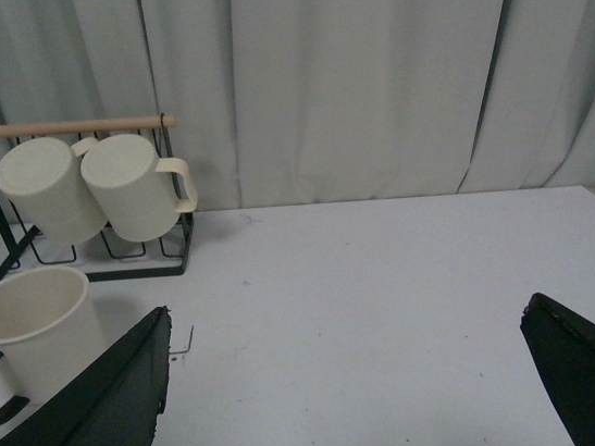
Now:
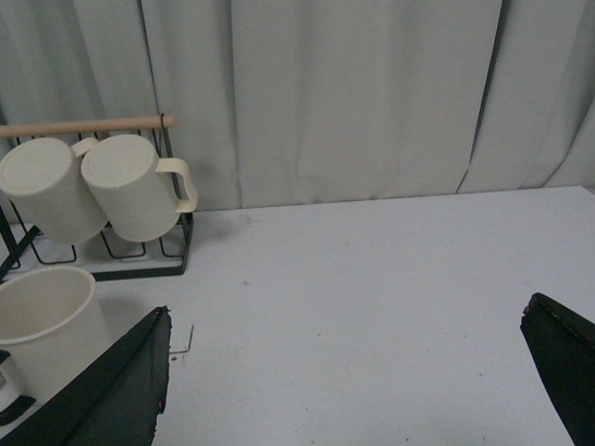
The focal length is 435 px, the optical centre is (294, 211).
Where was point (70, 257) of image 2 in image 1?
[69, 257]
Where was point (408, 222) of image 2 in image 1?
[408, 222]
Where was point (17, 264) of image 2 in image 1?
[17, 264]
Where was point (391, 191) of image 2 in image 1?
[391, 192]
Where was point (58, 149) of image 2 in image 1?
[57, 149]
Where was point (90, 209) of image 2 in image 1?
[90, 209]
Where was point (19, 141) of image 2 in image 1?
[18, 141]
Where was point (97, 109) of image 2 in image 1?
[97, 109]
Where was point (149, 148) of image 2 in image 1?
[149, 148]
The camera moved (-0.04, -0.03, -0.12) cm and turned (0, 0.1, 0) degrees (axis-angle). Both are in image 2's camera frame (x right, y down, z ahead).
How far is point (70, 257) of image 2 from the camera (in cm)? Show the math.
Match in image 1: (69, 257)
Lens distortion: small
With the camera's turn undone = (69, 257) rotated by (0, -0.1, 0) degrees = (68, 257)
Disparity in x = 68 - 70 = -2 px, too small to triangulate
Depth ≈ 55.0 cm
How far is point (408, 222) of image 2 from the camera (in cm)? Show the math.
Match in image 1: (408, 222)
Lens distortion: small
With the camera's turn undone = (408, 222) rotated by (0, -0.1, 0) degrees = (407, 222)
Disparity in x = 407 - 408 = -1 px, too small to triangulate
Depth ≈ 62.2 cm
